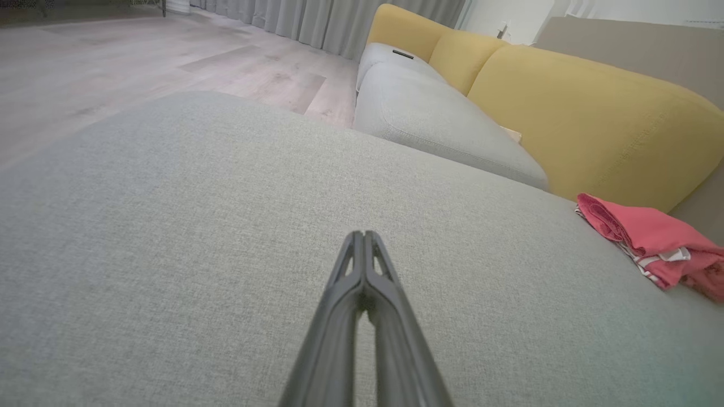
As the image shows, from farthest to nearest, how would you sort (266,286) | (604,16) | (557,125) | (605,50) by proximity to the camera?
1. (604,16)
2. (605,50)
3. (557,125)
4. (266,286)

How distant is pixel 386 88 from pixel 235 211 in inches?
35.78

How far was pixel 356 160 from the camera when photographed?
37.4cm

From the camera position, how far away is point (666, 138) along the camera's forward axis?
62.6 cm

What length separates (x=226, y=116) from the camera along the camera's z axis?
0.38 metres

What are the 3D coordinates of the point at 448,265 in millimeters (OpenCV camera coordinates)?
(84, 48, 265)

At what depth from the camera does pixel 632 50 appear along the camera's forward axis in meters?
1.01

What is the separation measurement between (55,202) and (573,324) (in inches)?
17.93

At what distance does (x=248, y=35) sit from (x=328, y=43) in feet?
3.44

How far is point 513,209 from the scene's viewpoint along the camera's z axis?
39.9 centimetres

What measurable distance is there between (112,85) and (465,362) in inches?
61.98

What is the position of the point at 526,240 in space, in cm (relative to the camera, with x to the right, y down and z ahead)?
(20.5, 3.1, 34.0)

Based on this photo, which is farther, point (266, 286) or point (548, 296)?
point (548, 296)

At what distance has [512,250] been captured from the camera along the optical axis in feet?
1.03

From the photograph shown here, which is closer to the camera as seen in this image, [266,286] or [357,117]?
[266,286]

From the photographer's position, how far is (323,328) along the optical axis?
2.54 inches

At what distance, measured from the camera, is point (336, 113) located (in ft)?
5.52

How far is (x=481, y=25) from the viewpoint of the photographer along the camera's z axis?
2.49 m

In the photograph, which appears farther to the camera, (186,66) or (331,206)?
(186,66)

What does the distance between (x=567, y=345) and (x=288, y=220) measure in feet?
0.90

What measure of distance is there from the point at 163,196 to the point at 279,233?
102 millimetres

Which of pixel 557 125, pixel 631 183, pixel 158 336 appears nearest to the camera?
pixel 158 336

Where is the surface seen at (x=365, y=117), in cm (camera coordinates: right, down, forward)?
(1.4, -32.7, 92.3)
